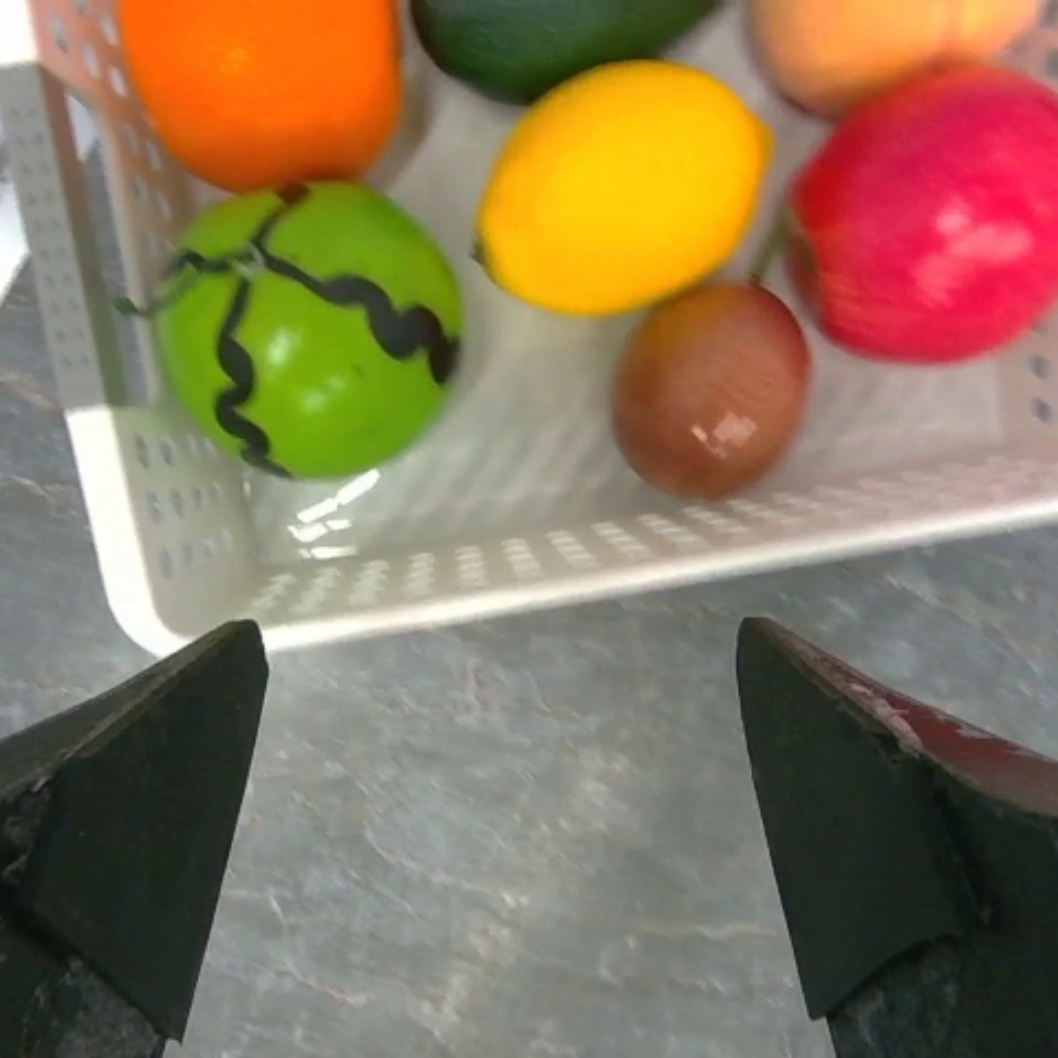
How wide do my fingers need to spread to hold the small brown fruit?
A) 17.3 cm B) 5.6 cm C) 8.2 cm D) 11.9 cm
B
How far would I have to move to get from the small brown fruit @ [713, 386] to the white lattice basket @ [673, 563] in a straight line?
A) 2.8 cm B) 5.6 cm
B
